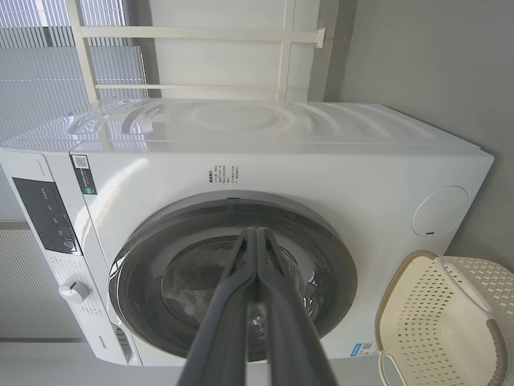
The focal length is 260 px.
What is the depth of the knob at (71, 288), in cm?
49.1
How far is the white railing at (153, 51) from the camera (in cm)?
87.8
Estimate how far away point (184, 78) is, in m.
1.013
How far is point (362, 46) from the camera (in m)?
0.828
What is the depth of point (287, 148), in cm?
39.9
